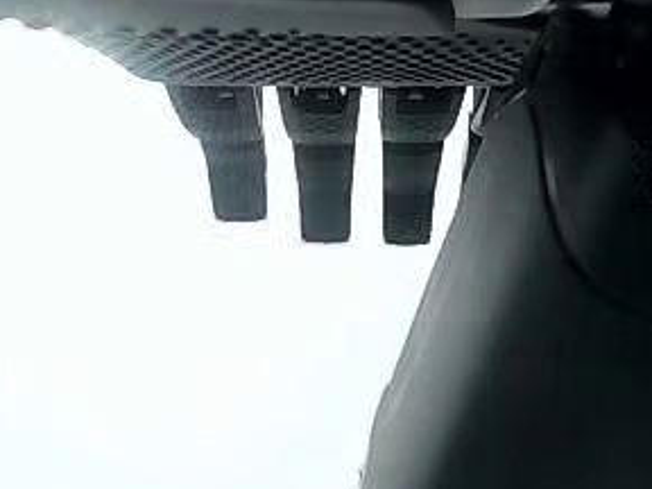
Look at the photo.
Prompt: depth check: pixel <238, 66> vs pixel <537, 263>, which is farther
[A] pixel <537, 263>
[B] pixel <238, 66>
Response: B

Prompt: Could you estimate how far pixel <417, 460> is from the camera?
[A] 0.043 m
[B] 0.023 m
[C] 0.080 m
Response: C

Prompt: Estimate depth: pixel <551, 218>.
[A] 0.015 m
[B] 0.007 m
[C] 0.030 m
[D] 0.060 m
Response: D

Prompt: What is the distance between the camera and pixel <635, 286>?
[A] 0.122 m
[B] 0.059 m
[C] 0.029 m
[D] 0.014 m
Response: B

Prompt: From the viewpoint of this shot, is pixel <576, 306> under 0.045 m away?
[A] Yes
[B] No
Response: B

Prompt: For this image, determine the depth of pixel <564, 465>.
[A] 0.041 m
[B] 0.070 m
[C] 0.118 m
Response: B

